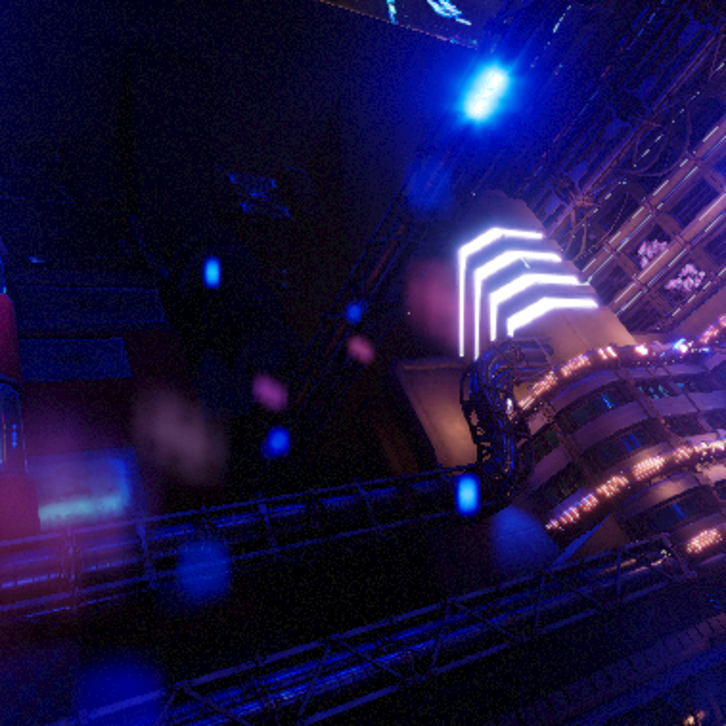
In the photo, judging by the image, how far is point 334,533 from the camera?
92.7 feet

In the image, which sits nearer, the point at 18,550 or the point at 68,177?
the point at 18,550

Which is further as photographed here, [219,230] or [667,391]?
[219,230]

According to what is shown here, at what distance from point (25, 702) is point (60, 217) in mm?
50954

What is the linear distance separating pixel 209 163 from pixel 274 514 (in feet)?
164

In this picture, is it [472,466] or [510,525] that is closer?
[472,466]

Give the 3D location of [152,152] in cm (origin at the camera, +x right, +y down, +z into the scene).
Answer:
(-2174, -2160, 6157)

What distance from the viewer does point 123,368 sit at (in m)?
38.8

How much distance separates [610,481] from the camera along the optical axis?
37918 mm

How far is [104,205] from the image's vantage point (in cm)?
6094

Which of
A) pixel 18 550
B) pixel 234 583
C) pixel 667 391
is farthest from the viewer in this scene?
pixel 667 391

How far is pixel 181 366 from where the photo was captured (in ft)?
133

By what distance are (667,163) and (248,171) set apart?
4757cm

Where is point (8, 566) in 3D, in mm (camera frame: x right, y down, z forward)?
(-11970, 6831, 19796)

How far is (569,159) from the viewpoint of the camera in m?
56.9

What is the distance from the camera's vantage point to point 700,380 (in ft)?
149

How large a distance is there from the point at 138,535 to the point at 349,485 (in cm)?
963

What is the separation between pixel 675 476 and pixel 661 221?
93.9 ft

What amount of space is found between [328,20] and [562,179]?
3637 cm

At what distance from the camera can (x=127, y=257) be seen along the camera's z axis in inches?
1813

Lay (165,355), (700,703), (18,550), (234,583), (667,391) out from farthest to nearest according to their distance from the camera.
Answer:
(667,391), (165,355), (234,583), (700,703), (18,550)

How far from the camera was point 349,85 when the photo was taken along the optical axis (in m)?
74.5

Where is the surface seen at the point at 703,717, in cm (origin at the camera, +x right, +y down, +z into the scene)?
(1409, 1477, 2649)
